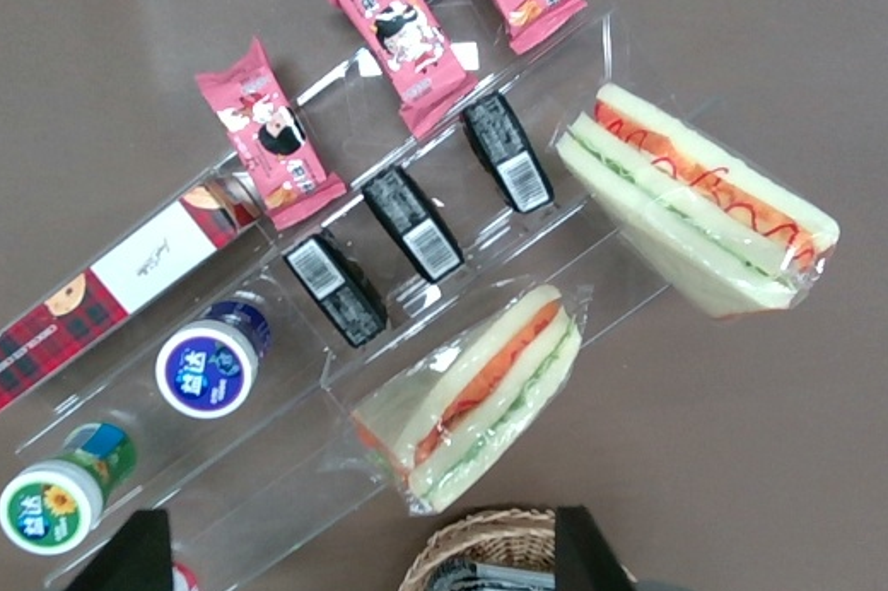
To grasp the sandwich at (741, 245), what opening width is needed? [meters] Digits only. 0.066
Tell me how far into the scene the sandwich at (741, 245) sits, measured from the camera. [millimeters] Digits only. 299
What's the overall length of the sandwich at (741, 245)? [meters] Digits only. 0.149
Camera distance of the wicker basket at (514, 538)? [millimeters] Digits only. 565
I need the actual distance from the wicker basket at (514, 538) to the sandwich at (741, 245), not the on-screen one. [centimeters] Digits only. 36.1
